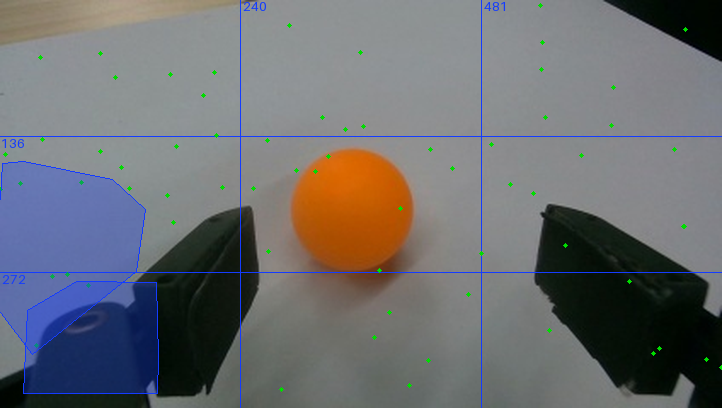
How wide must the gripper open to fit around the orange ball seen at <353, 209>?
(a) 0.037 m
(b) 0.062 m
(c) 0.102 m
a
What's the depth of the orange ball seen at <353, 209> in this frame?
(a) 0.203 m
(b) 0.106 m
b
